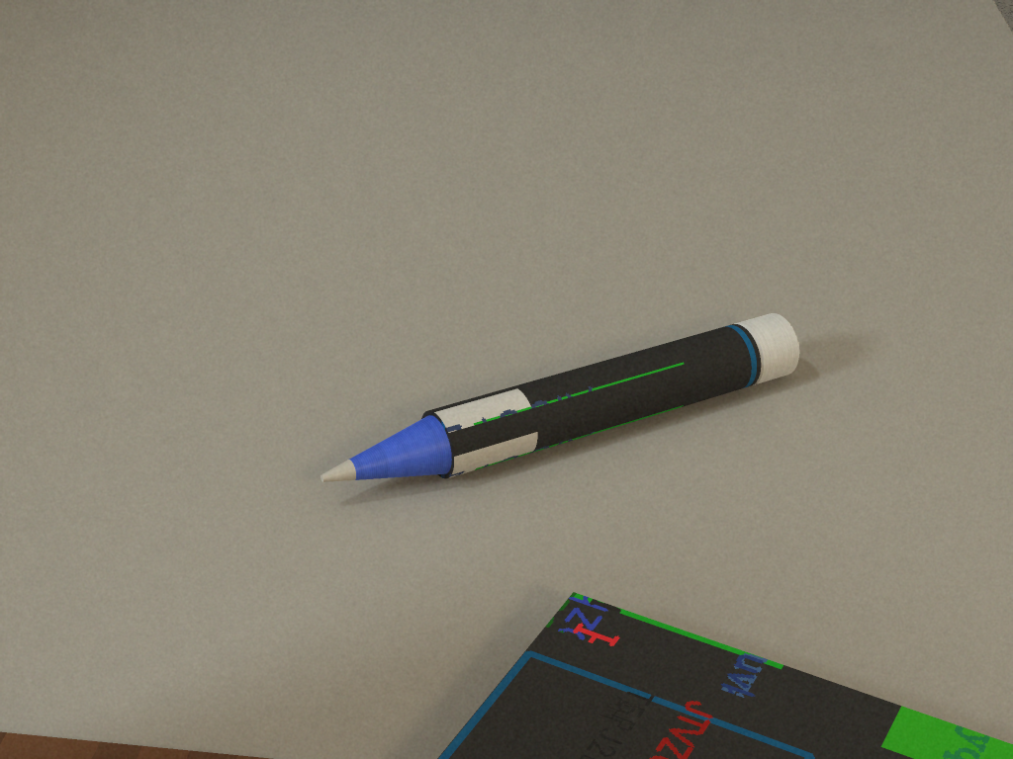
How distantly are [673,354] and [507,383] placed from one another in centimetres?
4.9

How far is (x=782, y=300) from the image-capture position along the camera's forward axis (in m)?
0.534

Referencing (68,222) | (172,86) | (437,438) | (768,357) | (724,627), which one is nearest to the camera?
(724,627)

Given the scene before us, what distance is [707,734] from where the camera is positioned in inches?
13.73

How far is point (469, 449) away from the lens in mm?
438

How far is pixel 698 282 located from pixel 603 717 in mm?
219

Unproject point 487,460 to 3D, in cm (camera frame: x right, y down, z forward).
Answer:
(-0.5, 2.1, 44.3)

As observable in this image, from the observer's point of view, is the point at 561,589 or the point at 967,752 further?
the point at 561,589

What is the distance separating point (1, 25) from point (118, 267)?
0.231 m

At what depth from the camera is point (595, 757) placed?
0.342m

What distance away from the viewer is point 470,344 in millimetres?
506

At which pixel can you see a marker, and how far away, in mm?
(580,402), 452 mm

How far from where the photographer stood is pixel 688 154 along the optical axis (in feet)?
2.058

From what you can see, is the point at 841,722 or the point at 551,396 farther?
the point at 551,396

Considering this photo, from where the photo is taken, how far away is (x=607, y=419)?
0.458 metres

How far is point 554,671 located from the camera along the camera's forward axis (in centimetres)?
36.4

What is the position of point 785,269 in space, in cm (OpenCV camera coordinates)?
(8.9, -3.5, 55.2)

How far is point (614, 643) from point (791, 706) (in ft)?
0.131
